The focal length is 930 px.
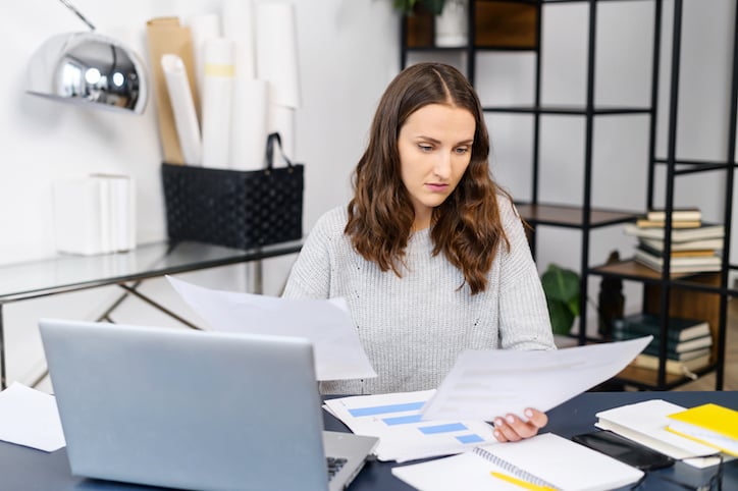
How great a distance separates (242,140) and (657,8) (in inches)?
62.4

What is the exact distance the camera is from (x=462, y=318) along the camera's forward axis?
72.4 inches

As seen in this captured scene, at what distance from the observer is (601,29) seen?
13.9ft

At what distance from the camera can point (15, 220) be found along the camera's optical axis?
238 centimetres

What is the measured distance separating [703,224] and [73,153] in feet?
6.61

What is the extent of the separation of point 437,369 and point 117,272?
0.85 metres

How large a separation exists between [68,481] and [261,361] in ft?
1.26

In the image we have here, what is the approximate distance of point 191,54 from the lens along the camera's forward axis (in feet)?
8.54

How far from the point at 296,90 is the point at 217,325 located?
1.42 meters

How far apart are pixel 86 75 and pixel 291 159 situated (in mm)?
678

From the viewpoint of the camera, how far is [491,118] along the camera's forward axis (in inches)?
149

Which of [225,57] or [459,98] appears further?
[225,57]

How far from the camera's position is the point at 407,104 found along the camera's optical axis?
1730 millimetres

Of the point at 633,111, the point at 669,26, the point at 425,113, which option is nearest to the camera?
the point at 425,113

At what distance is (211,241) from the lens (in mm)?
2621

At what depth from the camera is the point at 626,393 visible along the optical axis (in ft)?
5.16

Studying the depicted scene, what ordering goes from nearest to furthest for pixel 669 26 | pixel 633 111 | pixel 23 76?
pixel 23 76 → pixel 633 111 → pixel 669 26

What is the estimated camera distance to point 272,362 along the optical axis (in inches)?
41.3

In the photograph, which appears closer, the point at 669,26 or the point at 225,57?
the point at 225,57

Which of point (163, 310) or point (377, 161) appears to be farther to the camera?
point (163, 310)

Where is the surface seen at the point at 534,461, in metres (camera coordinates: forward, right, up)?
(1.26, 0.22, -0.29)

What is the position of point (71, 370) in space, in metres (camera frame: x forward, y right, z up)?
(1.15, -0.37, -0.15)

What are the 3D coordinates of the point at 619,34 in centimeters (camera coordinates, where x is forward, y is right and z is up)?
(432, 116, 98)
